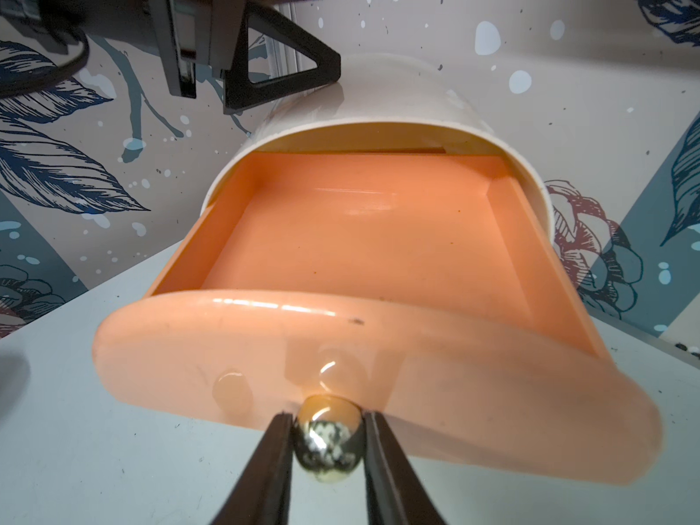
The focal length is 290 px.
[request] Could you estimate how far the peach drawer at (357, 236) is from the camera? A rough figure will do. Tell me briefly.
[reply] Looks like 0.18 metres.
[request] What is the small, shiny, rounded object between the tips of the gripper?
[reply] It is the knob on the front of a drawer.
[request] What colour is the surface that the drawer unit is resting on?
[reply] The surface is a pale bluish white.
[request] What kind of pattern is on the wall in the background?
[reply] Leaves, flowers and pale spots
